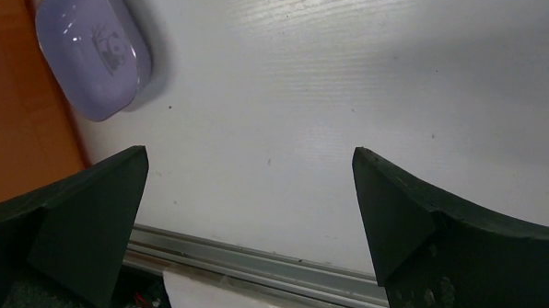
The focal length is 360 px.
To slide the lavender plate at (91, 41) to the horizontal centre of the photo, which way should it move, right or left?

right

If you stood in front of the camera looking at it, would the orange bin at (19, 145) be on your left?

no

